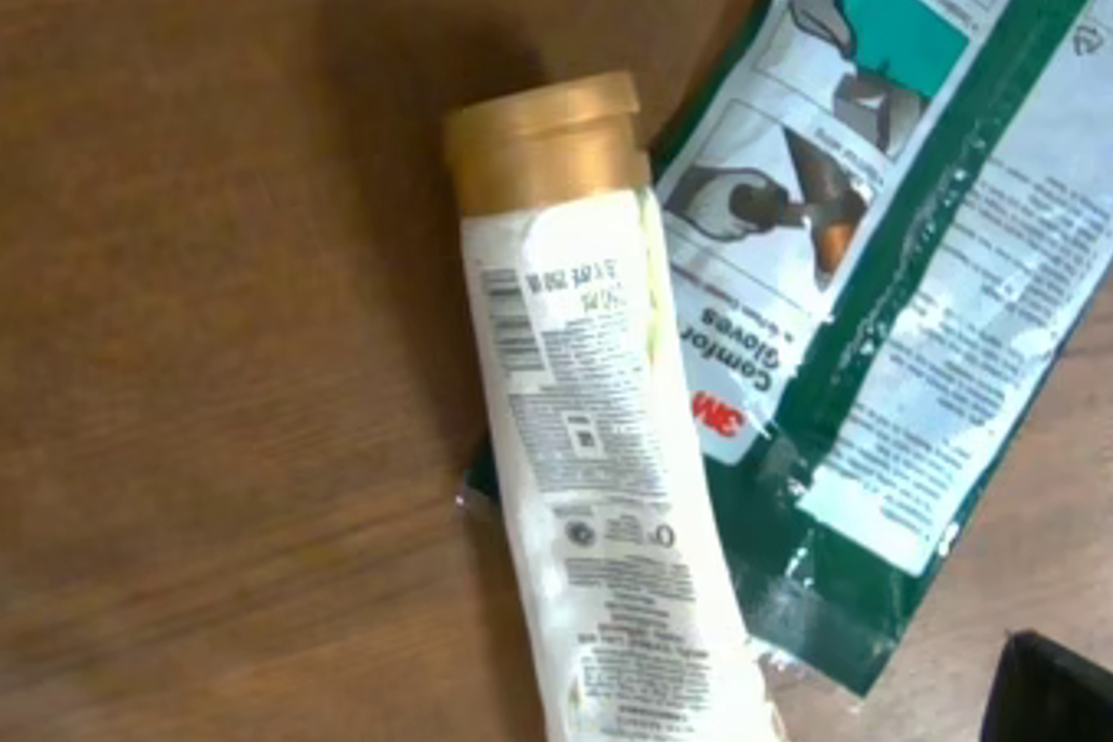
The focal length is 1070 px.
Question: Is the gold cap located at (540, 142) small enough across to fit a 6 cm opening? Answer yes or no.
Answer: Yes.

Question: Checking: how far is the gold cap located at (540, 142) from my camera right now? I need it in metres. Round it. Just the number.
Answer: 0.24

